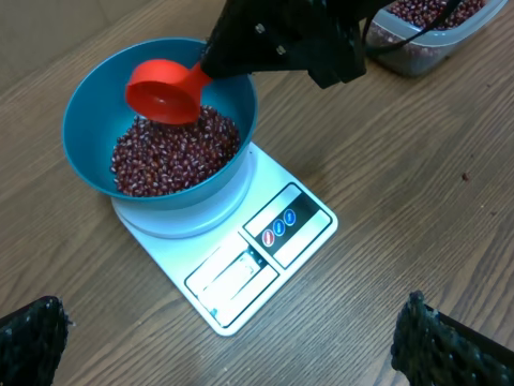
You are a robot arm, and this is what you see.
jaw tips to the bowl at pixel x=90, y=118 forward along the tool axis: 251mm
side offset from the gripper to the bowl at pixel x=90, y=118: 136mm to the left
